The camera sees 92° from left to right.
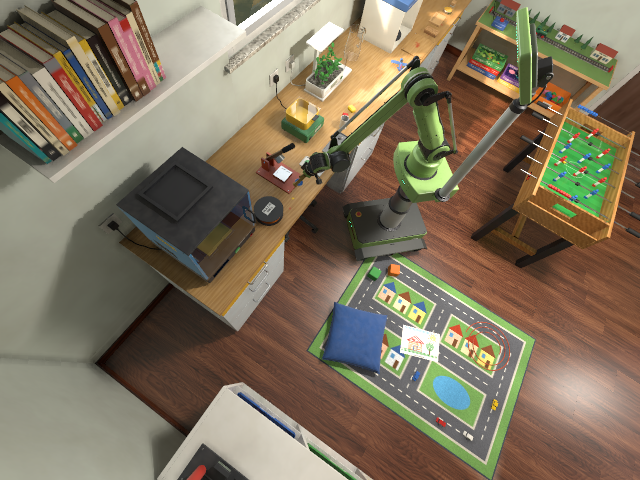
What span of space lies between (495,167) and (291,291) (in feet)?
8.02

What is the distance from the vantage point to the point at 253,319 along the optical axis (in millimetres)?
2312

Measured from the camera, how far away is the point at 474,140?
3.30 m

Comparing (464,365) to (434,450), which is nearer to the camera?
(434,450)

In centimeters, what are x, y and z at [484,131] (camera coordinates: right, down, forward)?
(178.6, -117.8, 337.4)

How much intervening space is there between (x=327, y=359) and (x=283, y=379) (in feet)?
1.10

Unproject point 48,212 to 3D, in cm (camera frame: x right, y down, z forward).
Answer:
(-100.4, -10.2, 114.9)

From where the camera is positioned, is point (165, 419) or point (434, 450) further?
point (434, 450)

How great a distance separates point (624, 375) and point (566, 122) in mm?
2082

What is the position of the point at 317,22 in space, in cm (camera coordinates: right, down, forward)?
(-1.6, -141.6, 202.4)

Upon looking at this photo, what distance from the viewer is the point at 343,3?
217.9 centimetres

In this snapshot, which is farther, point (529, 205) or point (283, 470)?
point (529, 205)

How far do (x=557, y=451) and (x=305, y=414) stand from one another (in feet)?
5.93

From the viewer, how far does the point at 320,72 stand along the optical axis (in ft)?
6.67

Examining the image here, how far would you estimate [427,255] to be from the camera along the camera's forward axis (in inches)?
106.07

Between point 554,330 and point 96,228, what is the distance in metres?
3.25

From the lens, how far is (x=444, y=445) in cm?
212.7

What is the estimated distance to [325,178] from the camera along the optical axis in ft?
6.11

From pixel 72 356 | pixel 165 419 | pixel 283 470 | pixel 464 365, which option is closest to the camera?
pixel 283 470

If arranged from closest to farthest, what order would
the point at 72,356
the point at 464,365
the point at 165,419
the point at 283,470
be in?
the point at 283,470
the point at 72,356
the point at 165,419
the point at 464,365

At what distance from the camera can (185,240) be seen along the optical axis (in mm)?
1180

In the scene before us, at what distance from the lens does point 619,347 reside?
256.6 centimetres

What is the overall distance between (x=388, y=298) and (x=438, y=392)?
74.8 cm
